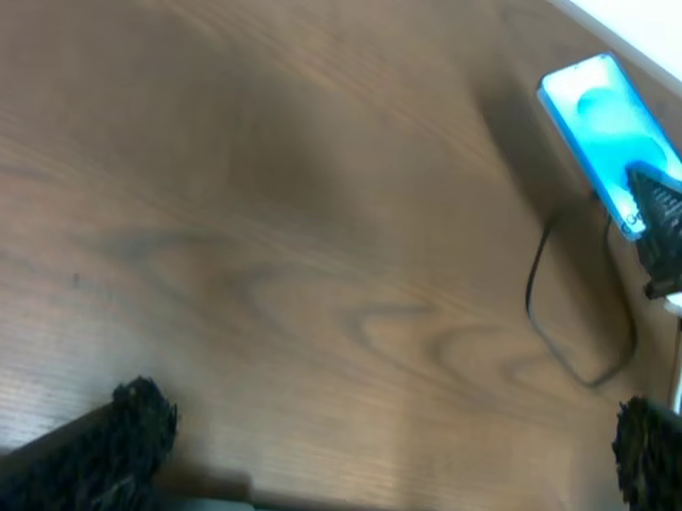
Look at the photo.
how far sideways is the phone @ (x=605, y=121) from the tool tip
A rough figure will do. Right 18 centimetres.
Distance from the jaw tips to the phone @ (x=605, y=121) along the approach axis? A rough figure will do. 32 centimetres.
